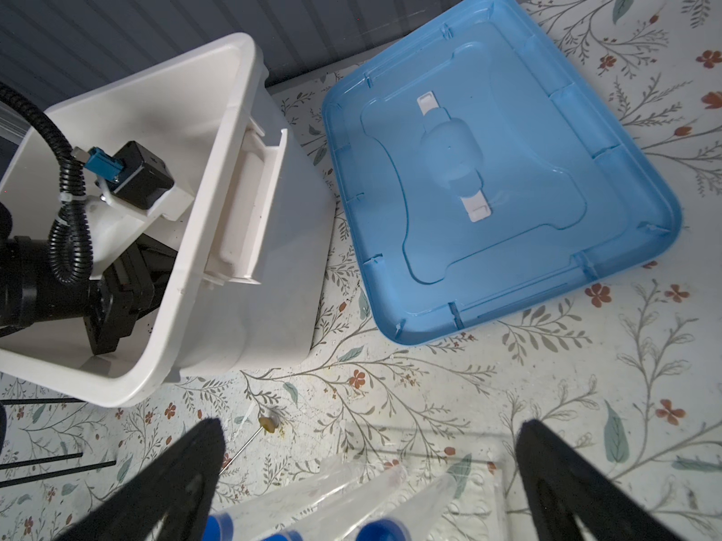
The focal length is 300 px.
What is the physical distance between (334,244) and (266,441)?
0.199 metres

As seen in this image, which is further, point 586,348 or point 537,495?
point 586,348

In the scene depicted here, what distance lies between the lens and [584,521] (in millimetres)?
69

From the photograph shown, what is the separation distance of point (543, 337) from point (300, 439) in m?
0.231

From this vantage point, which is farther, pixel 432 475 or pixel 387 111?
pixel 387 111

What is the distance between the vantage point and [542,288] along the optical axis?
238 millimetres

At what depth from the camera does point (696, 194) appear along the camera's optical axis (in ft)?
0.714

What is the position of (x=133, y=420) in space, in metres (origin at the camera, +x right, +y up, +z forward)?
(-0.281, -0.174, 0.391)

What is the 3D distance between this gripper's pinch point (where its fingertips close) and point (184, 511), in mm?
50

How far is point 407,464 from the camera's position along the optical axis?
9.80 inches

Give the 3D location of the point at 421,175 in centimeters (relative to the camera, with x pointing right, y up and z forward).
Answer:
(6.3, 9.4, 31.4)

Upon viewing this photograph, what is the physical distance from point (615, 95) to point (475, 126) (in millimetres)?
119

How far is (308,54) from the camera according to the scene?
463 mm

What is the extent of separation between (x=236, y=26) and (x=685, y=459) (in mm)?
628

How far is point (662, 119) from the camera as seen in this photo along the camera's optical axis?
241 mm

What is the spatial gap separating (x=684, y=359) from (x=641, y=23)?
28.6 centimetres

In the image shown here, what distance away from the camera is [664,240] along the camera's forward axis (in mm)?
211

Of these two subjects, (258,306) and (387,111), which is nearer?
(258,306)

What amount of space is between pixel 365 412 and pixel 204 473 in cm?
20.7

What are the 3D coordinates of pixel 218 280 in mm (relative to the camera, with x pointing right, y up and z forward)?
(-82, -5, 178)

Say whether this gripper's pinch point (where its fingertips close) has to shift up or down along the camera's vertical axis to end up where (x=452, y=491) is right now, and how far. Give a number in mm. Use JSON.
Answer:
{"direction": "down", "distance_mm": 90}

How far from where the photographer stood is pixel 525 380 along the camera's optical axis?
23.0cm

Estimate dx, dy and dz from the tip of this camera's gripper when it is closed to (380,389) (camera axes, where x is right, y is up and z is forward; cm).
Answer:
(1.5, -5.2, 18.0)

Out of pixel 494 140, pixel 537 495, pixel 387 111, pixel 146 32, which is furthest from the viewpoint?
pixel 146 32

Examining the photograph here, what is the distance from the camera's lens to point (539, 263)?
24.4cm

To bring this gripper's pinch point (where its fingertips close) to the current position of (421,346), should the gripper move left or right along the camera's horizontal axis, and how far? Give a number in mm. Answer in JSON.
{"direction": "right", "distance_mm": 52}

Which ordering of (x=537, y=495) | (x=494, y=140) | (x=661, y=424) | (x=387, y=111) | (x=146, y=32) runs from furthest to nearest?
(x=146, y=32)
(x=387, y=111)
(x=494, y=140)
(x=661, y=424)
(x=537, y=495)
